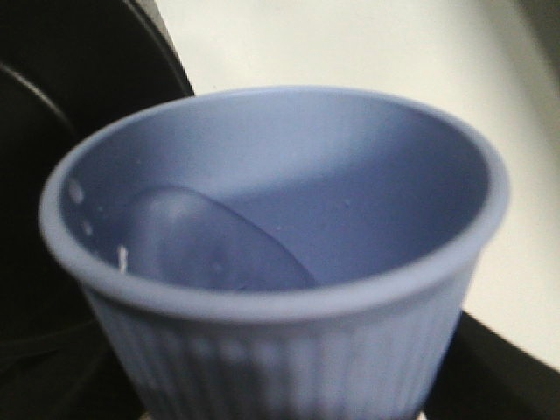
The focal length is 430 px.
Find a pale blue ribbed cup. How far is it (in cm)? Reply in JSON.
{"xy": [374, 185], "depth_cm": 11.9}
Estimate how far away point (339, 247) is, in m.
0.133
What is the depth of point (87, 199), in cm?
8.7
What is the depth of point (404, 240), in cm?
11.4
